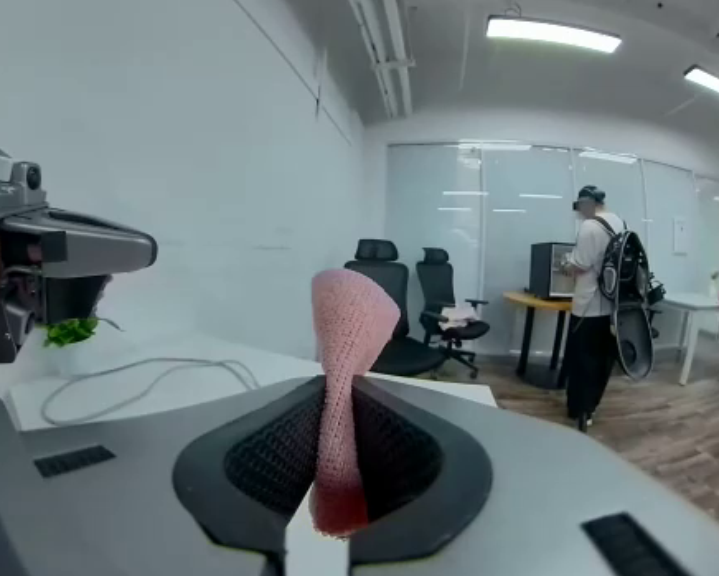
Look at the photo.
### Checking: how far is the surface at (x=373, y=96) from my camera right now? Tell me briefly.
2.48 m from the camera.

### I'd like to know which is nearer the camera: the surface at (x=215, y=174) or the surface at (x=556, y=103). Answer in a sentence.
That's the surface at (x=215, y=174).

### How much farther off is the surface at (x=459, y=372) than the surface at (x=541, y=391)? Tell me briefly.
Looks like 0.46 m.

### Which is nearest the camera out of the surface at (x=409, y=75) and the surface at (x=556, y=278)? Answer in a sentence.
Pretty sure it's the surface at (x=556, y=278).

### Distance, the surface at (x=541, y=391) to the surface at (x=215, y=174)? Tell me briefly.
~2.67 m

